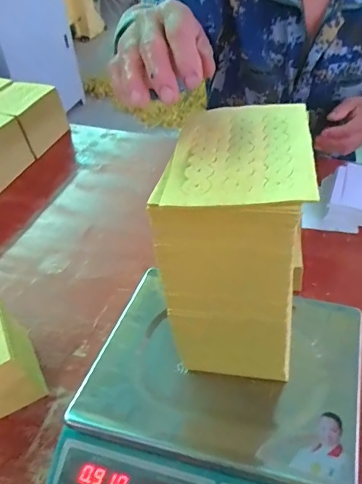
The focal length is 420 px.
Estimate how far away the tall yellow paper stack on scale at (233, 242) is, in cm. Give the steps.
Opposite edges: (245, 106), (212, 373)
Actual size ≈ 28.2 cm
Apparent size = √((245 - 212)² + (373 - 106)²) = 269 px
Distance = focal length · actual size / apparent size = 420 · 28.2 / 269 = 44.0 cm
